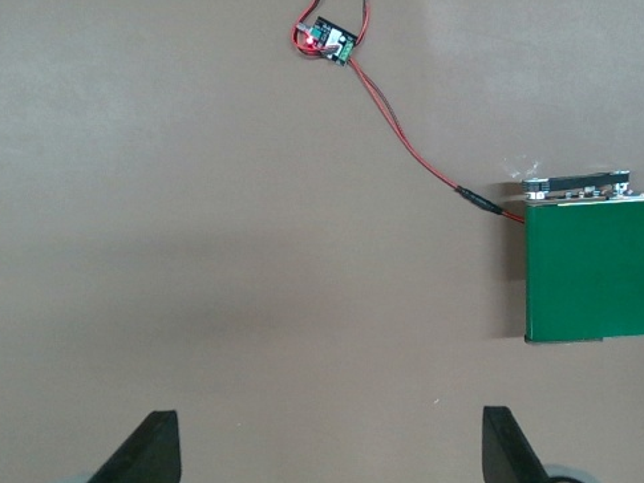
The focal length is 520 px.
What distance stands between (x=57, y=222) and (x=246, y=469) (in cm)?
38.9

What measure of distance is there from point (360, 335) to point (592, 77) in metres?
0.401

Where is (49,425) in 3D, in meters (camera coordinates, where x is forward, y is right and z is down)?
(0.700, -0.350, 0.237)

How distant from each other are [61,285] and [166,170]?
0.199 metres

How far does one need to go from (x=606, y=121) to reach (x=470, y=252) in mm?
213

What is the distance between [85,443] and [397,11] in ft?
2.174

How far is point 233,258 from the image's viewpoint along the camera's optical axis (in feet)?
2.061

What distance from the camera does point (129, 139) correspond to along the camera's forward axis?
611mm

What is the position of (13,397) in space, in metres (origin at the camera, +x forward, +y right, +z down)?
(0.697, -0.392, 0.199)

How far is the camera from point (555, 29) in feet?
1.753

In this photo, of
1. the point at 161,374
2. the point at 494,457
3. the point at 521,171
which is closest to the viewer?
the point at 494,457

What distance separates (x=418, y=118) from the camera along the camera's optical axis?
0.571m

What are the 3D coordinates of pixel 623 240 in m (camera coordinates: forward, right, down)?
(0.506, 0.312, 0.000)

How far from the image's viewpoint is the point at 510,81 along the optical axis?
0.552 m

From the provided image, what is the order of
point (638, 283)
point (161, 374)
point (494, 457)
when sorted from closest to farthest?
point (494, 457)
point (638, 283)
point (161, 374)

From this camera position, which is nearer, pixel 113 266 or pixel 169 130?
pixel 169 130

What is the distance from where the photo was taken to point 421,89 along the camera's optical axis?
56.4 centimetres

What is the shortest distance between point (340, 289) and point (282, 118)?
212 millimetres

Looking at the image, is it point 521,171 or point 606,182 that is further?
point 521,171

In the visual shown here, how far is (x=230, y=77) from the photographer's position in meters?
0.584

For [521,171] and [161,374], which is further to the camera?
[161,374]

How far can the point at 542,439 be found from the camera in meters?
0.637

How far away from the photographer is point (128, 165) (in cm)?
61.8
